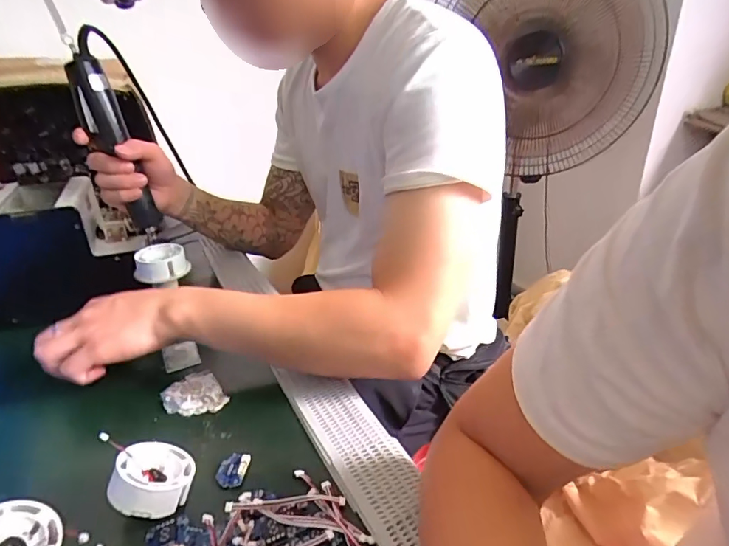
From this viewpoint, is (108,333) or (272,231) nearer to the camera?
(108,333)

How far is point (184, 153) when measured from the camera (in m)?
1.036

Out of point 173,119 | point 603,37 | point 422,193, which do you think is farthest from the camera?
point 603,37

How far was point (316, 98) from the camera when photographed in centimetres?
57.5

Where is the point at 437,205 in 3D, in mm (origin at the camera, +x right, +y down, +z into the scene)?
(67, -62, 432)

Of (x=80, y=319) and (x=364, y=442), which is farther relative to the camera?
(x=80, y=319)

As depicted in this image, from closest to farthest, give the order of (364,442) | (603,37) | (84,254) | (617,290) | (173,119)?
(617,290) → (364,442) → (84,254) → (173,119) → (603,37)

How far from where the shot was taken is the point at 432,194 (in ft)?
1.397

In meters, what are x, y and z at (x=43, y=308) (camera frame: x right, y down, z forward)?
(-0.384, 0.043, 0.561)

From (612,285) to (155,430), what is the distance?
0.385m

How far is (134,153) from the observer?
1.778ft

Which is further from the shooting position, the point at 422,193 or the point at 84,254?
the point at 84,254

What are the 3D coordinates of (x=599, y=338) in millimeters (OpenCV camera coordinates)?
(107, 30, 214)

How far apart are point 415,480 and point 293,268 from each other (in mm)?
948

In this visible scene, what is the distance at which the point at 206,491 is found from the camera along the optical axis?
35.5cm

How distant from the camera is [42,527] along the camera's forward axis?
30.7cm

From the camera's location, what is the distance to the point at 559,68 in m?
1.020

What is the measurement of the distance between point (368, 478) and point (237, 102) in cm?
70.9

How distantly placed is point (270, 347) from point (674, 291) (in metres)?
0.330

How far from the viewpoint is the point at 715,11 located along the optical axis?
123.6cm

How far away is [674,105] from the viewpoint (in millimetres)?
1301

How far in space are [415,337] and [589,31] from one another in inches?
36.41

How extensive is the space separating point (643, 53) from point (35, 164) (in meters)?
1.257
